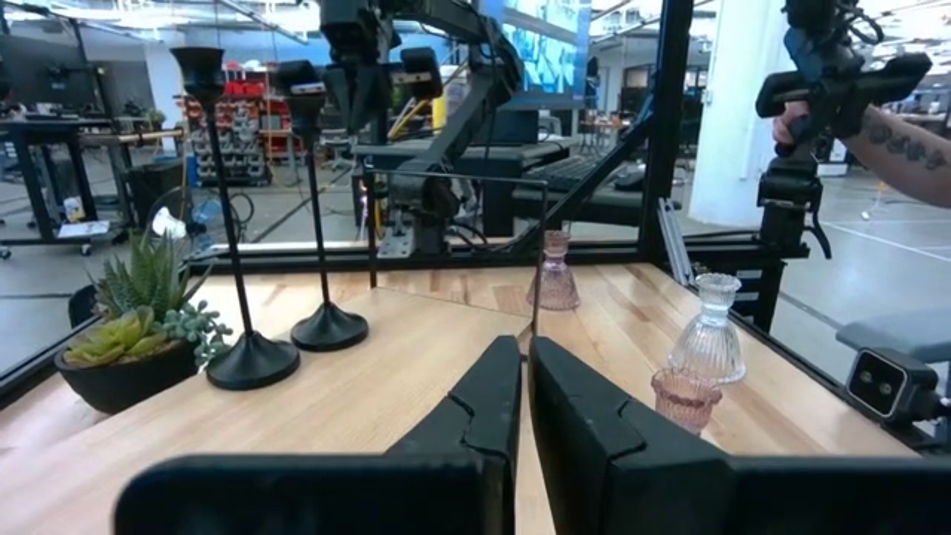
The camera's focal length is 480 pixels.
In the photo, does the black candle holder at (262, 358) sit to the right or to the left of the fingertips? Left
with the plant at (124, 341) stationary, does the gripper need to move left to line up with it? Yes
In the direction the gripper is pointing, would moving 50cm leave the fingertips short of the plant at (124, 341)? No
